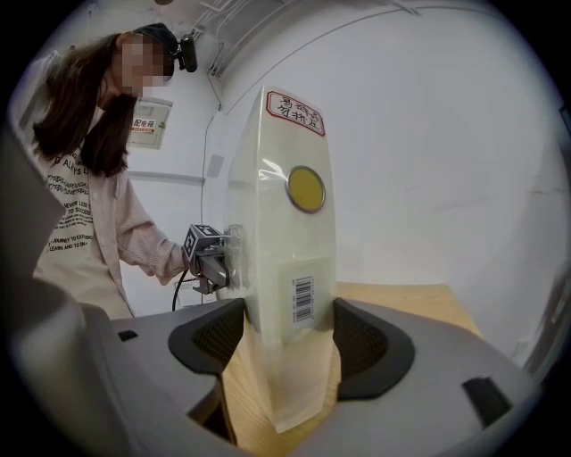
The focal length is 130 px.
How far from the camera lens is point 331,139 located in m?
0.447

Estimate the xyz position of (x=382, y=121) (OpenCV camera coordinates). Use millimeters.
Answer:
(323, -365, 326)

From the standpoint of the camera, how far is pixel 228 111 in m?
0.851

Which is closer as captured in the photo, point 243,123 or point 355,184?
point 355,184

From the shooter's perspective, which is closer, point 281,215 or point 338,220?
point 281,215

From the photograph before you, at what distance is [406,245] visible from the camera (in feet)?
1.084

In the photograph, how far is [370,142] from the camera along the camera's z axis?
36.5 cm

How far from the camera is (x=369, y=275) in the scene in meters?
0.405

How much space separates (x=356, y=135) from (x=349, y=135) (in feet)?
0.087

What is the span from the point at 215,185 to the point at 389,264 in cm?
111.0

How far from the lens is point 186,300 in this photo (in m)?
0.692

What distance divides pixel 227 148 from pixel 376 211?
3.228ft

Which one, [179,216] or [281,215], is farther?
[179,216]

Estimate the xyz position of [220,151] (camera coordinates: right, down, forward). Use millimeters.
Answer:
(-503, -599, 887)

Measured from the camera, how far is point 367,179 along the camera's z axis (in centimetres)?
39.1

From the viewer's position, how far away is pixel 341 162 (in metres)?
0.438

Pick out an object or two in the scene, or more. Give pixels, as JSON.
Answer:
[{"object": "box", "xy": [285, 268]}]

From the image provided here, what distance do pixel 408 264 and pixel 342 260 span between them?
222mm
